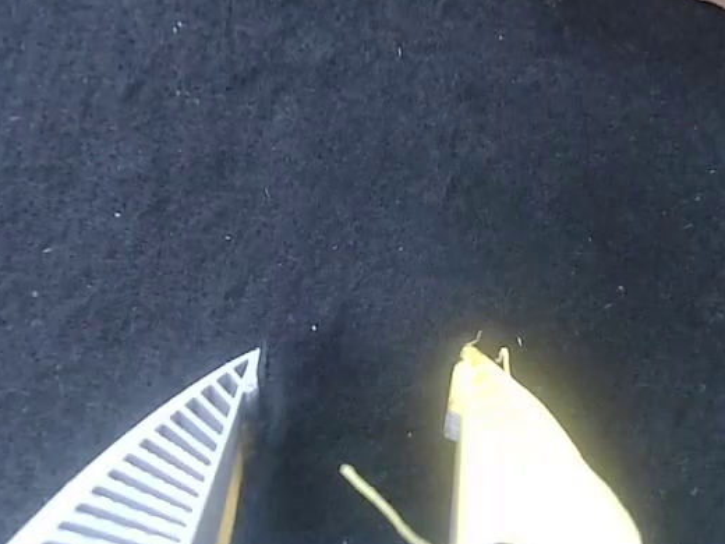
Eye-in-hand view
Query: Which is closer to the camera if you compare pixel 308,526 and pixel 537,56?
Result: Closer: pixel 308,526
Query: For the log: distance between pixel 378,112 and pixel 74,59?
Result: About 84 millimetres.
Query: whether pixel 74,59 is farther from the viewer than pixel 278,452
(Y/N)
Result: Y
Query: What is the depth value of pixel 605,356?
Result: Maybe 162 millimetres.
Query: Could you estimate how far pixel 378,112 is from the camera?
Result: It's about 172 millimetres away.
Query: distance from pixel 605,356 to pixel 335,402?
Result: Roughly 69 millimetres in a straight line.
